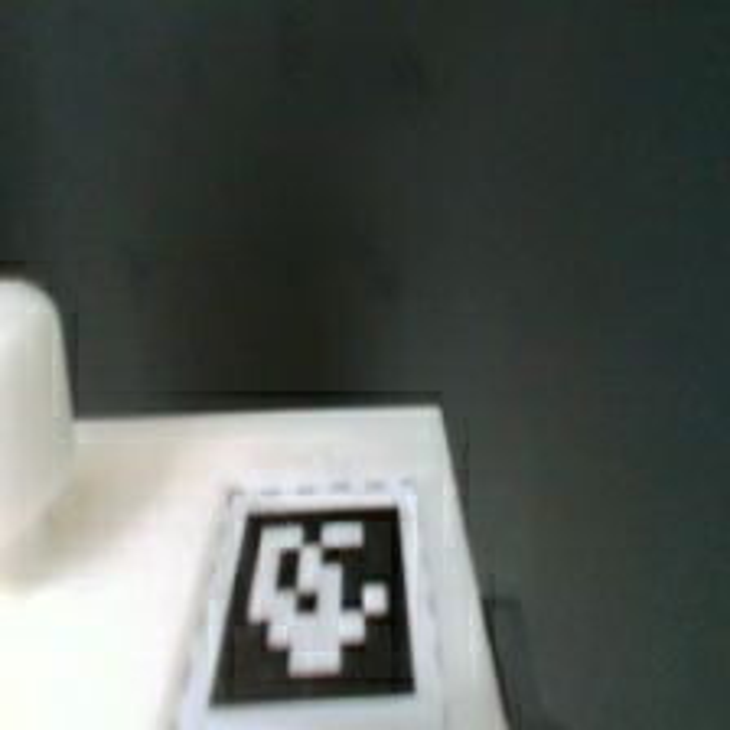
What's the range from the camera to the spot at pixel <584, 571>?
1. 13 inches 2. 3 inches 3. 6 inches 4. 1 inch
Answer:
3
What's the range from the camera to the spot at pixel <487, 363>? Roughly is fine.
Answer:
6 inches.
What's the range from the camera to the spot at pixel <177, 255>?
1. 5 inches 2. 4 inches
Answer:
1
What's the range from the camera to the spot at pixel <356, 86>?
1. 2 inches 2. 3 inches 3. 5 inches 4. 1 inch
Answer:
3
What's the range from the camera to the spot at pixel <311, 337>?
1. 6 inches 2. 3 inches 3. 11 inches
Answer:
1
